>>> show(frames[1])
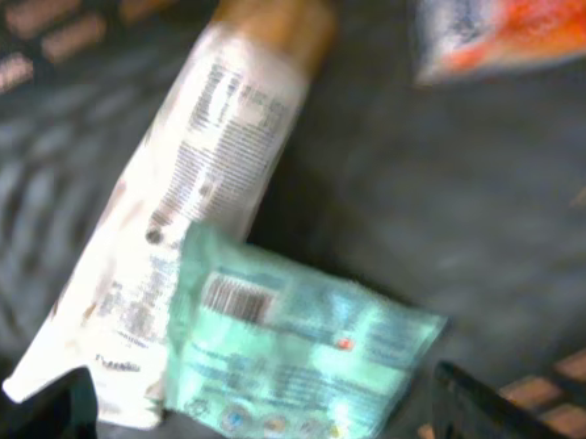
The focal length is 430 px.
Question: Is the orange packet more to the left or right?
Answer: right

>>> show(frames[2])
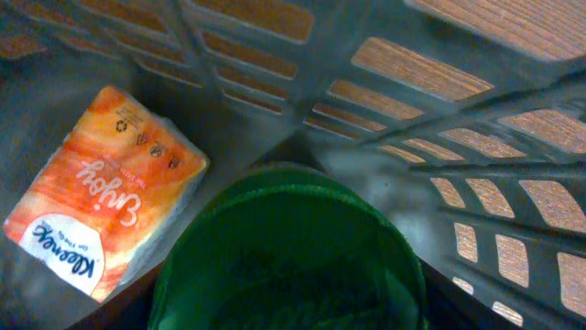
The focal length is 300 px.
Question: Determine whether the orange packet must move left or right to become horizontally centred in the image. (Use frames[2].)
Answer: right

